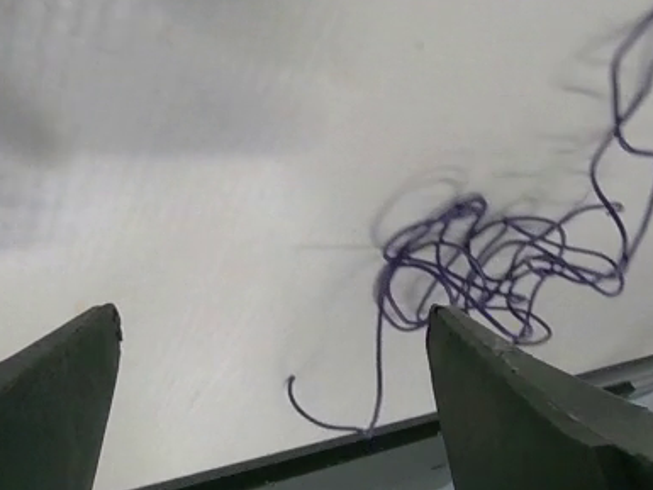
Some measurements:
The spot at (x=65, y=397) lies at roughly 4.3 inches from the camera.
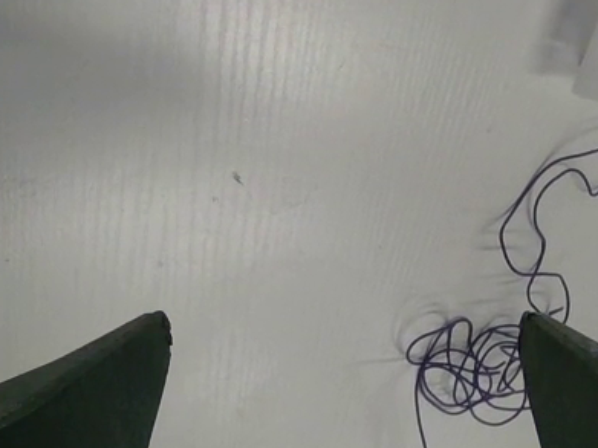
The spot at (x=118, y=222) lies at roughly 9.9 inches from the camera.
